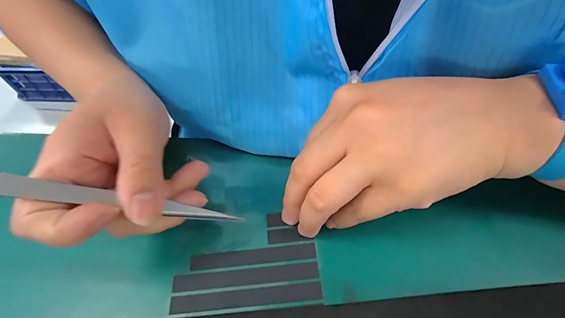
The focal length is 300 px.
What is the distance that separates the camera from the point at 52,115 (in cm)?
148.3

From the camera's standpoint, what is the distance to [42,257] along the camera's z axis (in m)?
0.584

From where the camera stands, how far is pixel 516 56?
6.49 inches

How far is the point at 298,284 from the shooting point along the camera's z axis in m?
0.186

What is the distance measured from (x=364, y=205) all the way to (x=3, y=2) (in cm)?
34.2

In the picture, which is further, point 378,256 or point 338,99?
point 378,256

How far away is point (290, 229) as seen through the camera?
206 mm

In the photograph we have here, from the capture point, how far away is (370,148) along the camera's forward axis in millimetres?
147

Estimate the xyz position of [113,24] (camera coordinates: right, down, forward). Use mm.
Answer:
(-113, -89, 203)

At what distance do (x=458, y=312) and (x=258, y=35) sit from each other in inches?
7.86

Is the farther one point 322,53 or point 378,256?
point 378,256

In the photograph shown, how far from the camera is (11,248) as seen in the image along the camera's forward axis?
54.0cm

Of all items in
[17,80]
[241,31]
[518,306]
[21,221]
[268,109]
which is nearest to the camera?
[21,221]

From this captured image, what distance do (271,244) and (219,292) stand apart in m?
0.043

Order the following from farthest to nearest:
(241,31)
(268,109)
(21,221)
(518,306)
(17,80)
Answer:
(17,80) > (268,109) > (241,31) > (518,306) > (21,221)

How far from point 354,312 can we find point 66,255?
66.6cm

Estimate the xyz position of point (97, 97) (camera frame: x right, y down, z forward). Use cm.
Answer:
(-10.8, -3.6, 17.9)

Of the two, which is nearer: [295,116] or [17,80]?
[295,116]

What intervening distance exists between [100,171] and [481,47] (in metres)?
0.220

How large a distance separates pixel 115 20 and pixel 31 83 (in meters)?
1.500

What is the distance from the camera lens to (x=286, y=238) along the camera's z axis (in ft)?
0.668

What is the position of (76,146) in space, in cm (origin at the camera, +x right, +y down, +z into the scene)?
(-10.6, -0.6, 15.7)

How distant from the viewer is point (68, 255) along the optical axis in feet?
2.035
